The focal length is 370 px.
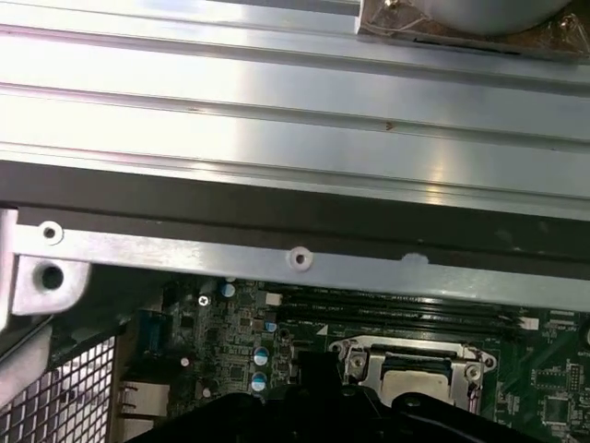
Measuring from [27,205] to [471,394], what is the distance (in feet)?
0.781

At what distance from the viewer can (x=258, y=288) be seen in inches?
8.65

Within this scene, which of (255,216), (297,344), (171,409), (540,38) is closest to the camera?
(255,216)

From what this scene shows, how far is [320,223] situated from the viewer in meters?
0.072

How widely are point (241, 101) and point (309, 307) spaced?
0.144 m

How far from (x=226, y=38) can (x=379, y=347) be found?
0.737ft

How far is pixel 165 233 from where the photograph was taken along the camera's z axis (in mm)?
72

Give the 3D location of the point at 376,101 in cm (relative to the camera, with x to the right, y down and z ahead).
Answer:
(5.8, -8.6, 25.2)

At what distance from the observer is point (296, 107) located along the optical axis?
0.249m

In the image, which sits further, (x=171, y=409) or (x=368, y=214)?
(x=171, y=409)

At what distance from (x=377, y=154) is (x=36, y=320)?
21.8 cm

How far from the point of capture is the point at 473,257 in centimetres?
7.3

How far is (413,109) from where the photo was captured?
252mm

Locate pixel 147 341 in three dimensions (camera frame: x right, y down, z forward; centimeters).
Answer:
(-8.4, 6.7, 21.0)

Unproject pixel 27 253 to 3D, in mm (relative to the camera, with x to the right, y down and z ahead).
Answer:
(-53, 6, 72)

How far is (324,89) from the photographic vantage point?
0.821ft

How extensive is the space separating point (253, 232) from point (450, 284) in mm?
41

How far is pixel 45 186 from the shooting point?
0.071 m

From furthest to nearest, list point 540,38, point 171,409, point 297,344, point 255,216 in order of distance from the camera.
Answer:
point 540,38 → point 297,344 → point 171,409 → point 255,216

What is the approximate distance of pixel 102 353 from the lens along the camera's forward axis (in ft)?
0.567

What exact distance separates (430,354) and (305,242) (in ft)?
0.595

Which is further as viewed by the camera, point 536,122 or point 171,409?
point 536,122

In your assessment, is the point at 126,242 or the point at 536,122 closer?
the point at 126,242
